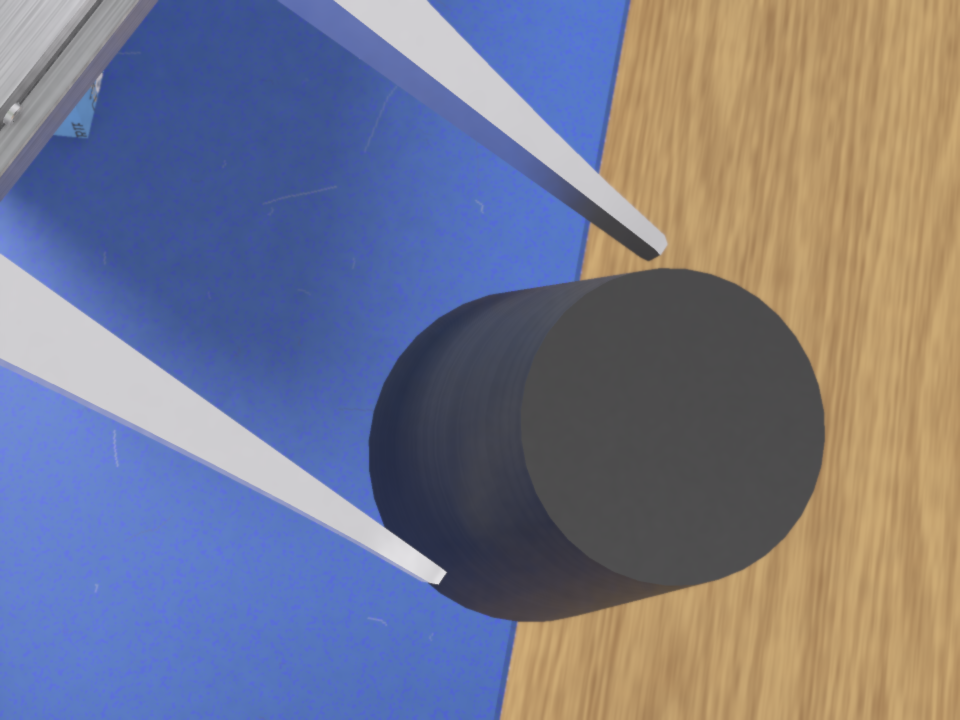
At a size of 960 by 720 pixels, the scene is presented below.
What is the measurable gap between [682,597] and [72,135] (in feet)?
3.359

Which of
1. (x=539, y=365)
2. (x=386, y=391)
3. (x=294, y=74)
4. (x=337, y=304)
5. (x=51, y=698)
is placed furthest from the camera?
(x=294, y=74)

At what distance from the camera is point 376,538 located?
1.096 feet

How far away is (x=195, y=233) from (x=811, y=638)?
3.443 ft

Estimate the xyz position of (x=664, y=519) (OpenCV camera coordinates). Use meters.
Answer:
(0.033, 0.029, 0.295)

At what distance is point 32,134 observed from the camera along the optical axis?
32.7 centimetres

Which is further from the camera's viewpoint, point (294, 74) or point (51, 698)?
point (294, 74)

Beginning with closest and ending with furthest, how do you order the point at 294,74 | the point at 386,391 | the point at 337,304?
1. the point at 386,391
2. the point at 337,304
3. the point at 294,74

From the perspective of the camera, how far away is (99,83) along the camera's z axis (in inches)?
25.17

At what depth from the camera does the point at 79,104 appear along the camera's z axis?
0.615 metres

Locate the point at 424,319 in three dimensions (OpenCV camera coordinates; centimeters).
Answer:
(-2.0, -1.5, 60.3)

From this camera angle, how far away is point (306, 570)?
1.847ft

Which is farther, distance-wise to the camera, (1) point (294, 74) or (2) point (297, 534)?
(1) point (294, 74)

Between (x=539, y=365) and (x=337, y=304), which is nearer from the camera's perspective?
(x=539, y=365)

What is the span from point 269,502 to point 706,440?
30.0cm

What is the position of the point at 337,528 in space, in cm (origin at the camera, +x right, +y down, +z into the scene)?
(-2.9, 3.4, 33.2)

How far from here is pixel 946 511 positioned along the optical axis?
1582 mm

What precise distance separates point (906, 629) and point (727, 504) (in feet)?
4.283

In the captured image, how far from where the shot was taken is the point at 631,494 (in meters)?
0.294

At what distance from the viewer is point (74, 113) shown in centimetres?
61.5

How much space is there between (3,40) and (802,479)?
0.582ft

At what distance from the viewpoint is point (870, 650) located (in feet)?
5.001

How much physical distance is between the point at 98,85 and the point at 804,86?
4.134ft
